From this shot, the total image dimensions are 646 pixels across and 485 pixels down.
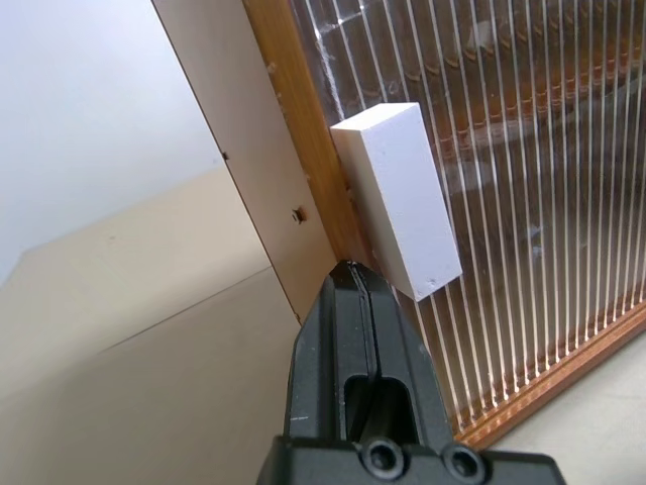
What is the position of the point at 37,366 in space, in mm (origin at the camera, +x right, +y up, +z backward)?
(-243, -104, -335)

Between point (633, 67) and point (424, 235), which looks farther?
point (633, 67)

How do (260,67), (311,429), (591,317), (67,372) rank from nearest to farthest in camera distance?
(311,429), (260,67), (591,317), (67,372)

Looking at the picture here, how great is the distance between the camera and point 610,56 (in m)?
0.131

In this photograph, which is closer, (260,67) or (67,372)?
(260,67)

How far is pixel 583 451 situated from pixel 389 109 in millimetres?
168

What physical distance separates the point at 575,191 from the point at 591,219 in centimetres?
1.8

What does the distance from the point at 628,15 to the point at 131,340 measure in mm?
360

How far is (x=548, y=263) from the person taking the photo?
0.496 ft

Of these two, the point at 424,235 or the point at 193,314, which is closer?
the point at 424,235

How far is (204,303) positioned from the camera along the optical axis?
0.339 metres

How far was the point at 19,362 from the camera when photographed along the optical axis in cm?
34.8

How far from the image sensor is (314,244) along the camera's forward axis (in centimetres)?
11.8

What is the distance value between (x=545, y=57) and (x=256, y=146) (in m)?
0.093

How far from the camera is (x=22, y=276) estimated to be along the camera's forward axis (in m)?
0.522

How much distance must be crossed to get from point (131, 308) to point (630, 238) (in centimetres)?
37.0

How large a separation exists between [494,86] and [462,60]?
15 mm

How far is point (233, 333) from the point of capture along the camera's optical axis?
298 mm

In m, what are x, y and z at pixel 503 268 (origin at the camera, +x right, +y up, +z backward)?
(0.065, -0.009, -0.142)

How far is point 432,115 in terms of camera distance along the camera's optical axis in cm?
10.8

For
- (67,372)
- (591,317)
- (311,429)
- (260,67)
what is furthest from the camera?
(67,372)

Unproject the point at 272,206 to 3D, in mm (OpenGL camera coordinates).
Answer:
(-19, 14, -151)

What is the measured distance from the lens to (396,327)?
0.078 metres
